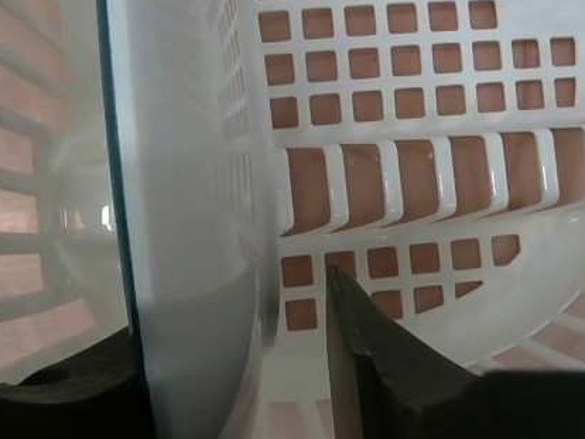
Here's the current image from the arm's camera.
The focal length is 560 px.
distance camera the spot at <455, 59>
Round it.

Close to 0.28 m.

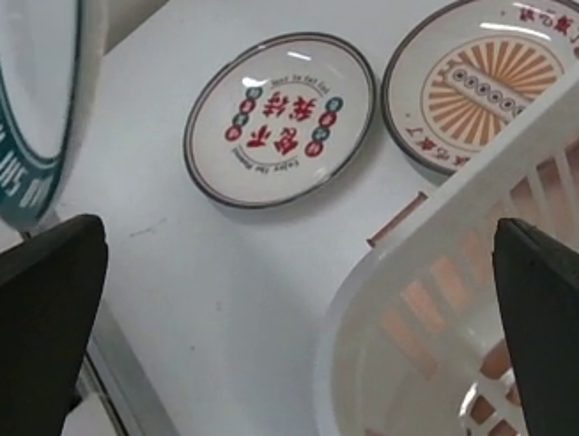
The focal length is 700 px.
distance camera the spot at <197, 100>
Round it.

Close to 0.70 m.

